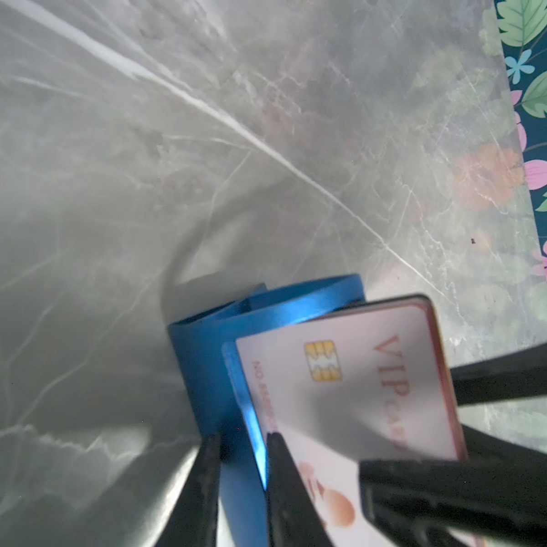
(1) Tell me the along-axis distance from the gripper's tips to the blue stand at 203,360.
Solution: 1.2 cm
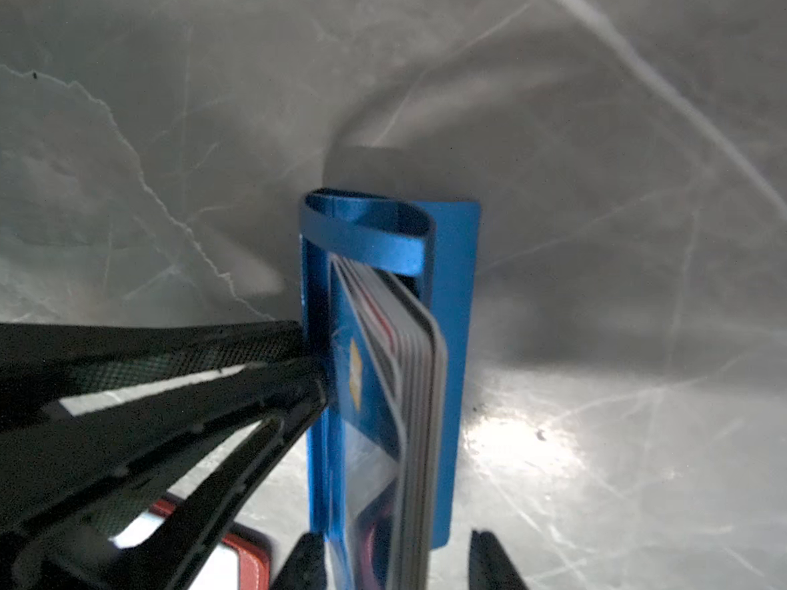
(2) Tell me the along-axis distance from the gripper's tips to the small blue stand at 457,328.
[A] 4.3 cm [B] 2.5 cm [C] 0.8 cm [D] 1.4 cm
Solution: A
